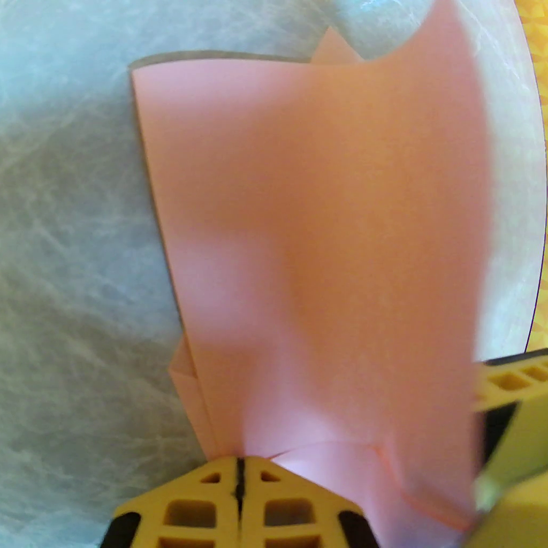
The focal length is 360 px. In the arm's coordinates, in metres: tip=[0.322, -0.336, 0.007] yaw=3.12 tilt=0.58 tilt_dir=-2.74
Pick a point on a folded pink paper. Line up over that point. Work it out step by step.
Folded pink paper: pixel (316, 241)
Going straight down, the gripper lands at: (209, 453)
Error right in the image ~ 0.022 m
Error up in the image ~ 0.057 m
Image right, in the arm's axes = (cos(yaw), sin(yaw)) = (cos(3.12), sin(3.12)) = (-1.000, 0.022)
Image up, in the arm's axes = (-sin(yaw), cos(yaw)) = (-0.022, -1.000)
Move = error right * image right + error up * image up = 0.022 * (-1.000, 0.022) + 0.057 * (-0.022, -1.000) = (-0.023, -0.057) m
New position = tip + move = (0.322, -0.336) + (-0.023, -0.057) = (0.299, -0.393) m
Length of the move = sqrt((-0.023)**2 + (-0.057)**2) = 0.061 m
Lined up before moving (within 0.02 m)? 0.061 >= 0.02, so no
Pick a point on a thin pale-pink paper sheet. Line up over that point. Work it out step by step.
Thin pale-pink paper sheet: pixel (316, 214)
Going straight down, the gripper lands at: (209, 453)
Error right in the image ~ 0.022 m
Error up in the image ~ 0.063 m
Image right, in the arm's axes = (cos(yaw), sin(yaw)) = (cos(3.12), sin(3.12)) = (-1.000, 0.022)
Image up, in the arm's axes = (-sin(yaw), cos(yaw)) = (-0.022, -1.000)
Move = error right * image right + error up * image up = 0.022 * (-1.000, 0.022) + 0.063 * (-0.022, -1.000) = (-0.023, -0.063) m
New position = tip + move = (0.322, -0.336) + (-0.023, -0.063) = (0.299, -0.399) m
Length of the move = sqrt((-0.023)**2 + (-0.063)**2) = 0.067 m
Lined up before moving (within 0.02 m)? 0.067 >= 0.02, so no
